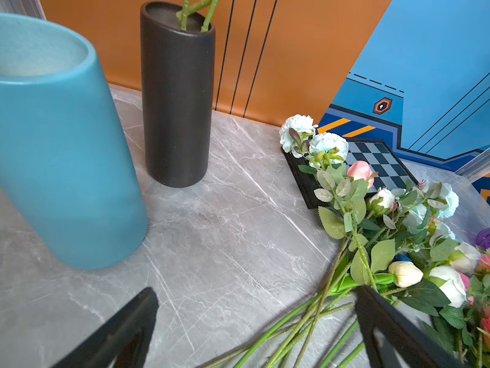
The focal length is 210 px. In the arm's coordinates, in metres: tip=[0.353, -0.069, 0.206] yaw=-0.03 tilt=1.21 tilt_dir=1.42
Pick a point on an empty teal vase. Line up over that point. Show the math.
Empty teal vase: at (49, 143)
Going straight down, the gripper lands at: (204, 342)
Error right in the image ≈ -0.125 m
Error up in the image ≈ 0.069 m
Image right, in the arm's axes = (cos(yaw), sin(yaw)) = (cos(-0.03), sin(-0.03)) = (1.000, -0.030)
Image up, in the arm's axes = (-sin(yaw), cos(yaw)) = (0.030, 1.000)
Move = error right × image right + error up × image up = -0.125 × (1.000, -0.030) + 0.069 × (0.030, 1.000) = (-0.123, 0.073) m
Goal = tip + move = (0.353, -0.069) + (-0.123, 0.073) = (0.230, 0.004) m
Length of the move = √((-0.123)² + 0.073²) = 0.143 m
Lined up to begin with (within 0.02 m)? 0.143 ≥ 0.02, so no
